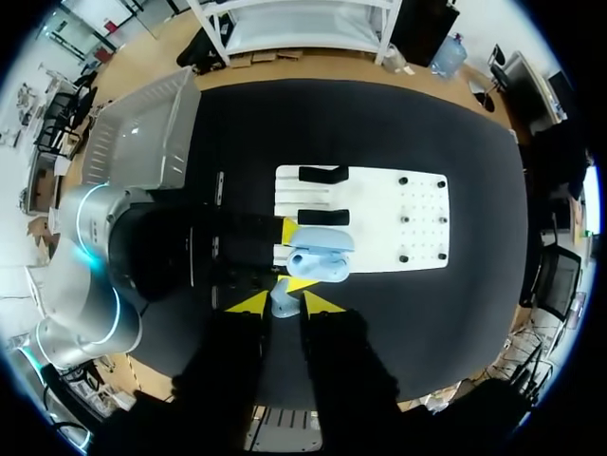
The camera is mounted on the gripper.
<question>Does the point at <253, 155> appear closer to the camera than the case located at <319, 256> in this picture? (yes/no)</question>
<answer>No</answer>
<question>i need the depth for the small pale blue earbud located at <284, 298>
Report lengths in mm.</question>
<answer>102 millimetres</answer>
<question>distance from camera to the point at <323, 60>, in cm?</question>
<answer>106.8 centimetres</answer>
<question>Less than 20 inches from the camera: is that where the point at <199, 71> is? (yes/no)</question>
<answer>No</answer>
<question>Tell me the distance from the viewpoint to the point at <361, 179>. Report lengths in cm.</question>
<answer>28.5 centimetres</answer>
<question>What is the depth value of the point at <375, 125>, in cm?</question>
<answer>29.1 centimetres</answer>
